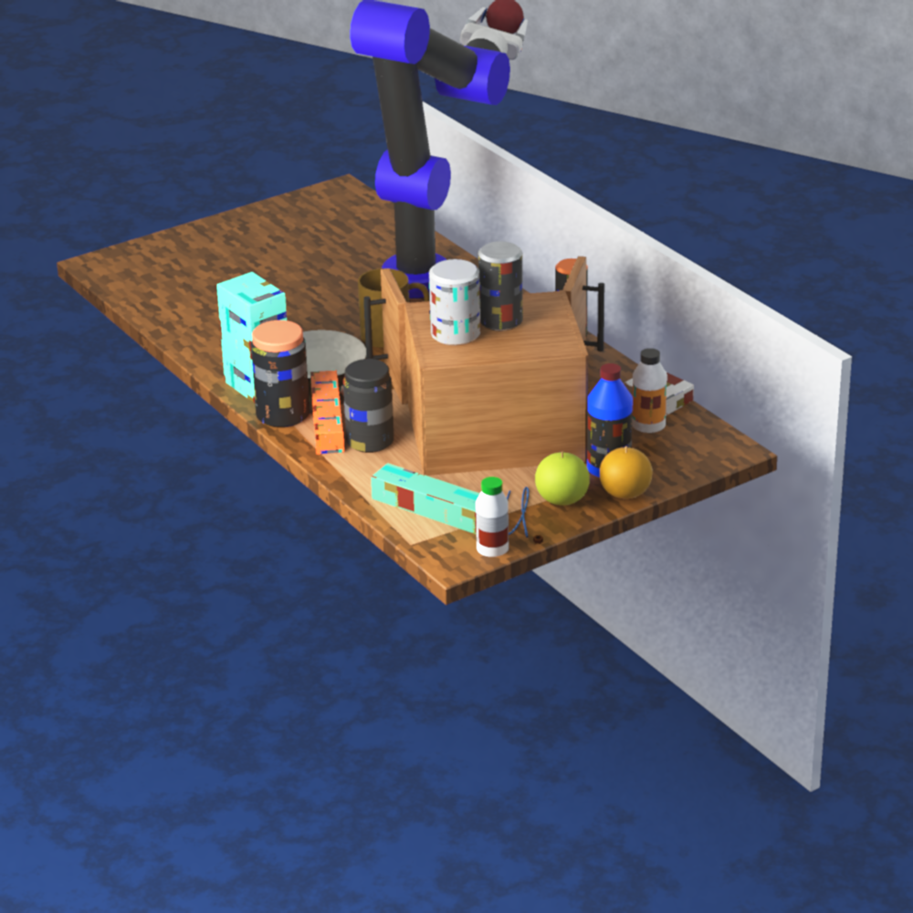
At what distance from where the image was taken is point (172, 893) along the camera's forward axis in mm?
3968

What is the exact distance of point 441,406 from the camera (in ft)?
11.95

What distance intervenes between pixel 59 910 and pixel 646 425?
1222mm

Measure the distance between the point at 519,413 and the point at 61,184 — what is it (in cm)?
285.0

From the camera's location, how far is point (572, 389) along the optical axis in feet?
11.99

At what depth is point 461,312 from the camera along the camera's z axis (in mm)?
3633

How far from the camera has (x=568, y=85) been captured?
6566mm

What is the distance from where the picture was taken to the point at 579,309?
389.2 centimetres

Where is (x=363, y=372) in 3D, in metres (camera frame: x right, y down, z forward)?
(-0.140, -0.128, 3.710)

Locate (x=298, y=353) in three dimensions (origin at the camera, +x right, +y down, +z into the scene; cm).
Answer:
(-24.3, -15.8, 376.8)

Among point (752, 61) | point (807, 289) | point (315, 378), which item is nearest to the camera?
point (315, 378)

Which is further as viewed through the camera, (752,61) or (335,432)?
(752,61)

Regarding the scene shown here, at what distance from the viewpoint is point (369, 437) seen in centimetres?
373.9

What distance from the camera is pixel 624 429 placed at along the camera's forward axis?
143.56 inches

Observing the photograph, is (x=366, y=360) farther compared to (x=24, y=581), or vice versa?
(x=24, y=581)

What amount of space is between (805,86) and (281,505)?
2032 millimetres

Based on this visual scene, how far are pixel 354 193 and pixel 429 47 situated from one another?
24.39 inches
